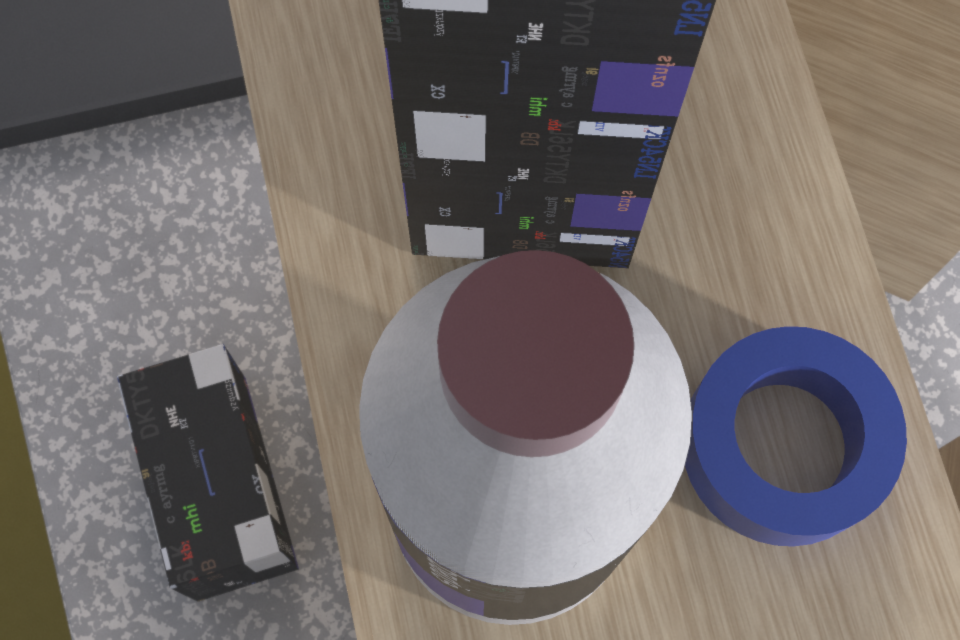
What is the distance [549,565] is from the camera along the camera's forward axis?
235 mm

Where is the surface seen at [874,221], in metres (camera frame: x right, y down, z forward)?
(0.218, -0.054, 0.740)

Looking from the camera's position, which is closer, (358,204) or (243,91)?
(358,204)

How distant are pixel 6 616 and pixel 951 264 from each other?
3.800 feet

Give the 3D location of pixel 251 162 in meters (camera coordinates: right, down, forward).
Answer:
(-0.143, -0.099, 0.841)

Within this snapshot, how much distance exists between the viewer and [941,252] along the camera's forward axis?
2.419 feet

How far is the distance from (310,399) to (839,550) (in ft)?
0.46

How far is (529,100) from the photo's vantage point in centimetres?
27.0

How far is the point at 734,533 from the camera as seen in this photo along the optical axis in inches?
13.40

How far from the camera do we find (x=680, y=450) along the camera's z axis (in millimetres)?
241

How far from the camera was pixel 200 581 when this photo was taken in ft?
2.29

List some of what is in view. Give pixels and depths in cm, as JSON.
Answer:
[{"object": "box", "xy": [206, 474], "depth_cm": 70.6}]

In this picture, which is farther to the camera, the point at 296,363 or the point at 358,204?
the point at 296,363

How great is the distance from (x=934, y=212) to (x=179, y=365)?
1.341 feet

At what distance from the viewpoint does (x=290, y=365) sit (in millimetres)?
802

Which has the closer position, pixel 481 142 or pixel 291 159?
pixel 481 142

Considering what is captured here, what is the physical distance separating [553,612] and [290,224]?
0.417 ft

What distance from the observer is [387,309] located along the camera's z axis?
14.08 inches
